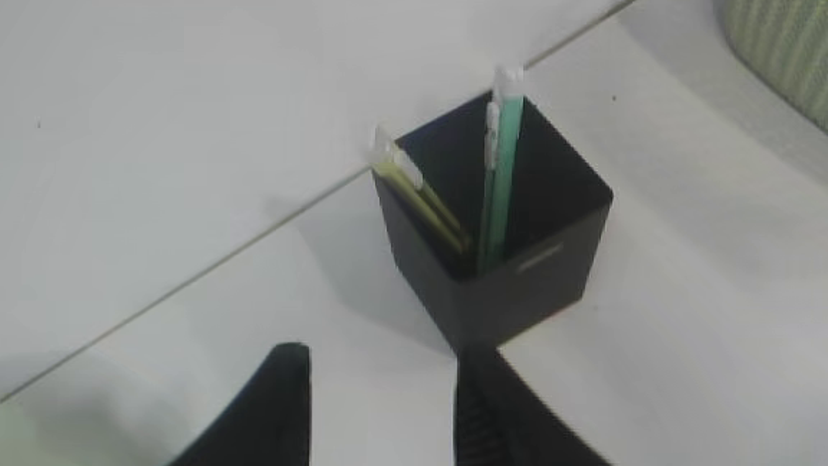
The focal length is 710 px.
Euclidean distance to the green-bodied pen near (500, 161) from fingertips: 20.2 cm
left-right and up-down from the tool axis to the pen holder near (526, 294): 6.4 cm to the right, 7.1 cm down
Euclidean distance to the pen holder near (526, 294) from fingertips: 19.5 cm
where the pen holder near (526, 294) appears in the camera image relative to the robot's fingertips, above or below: above
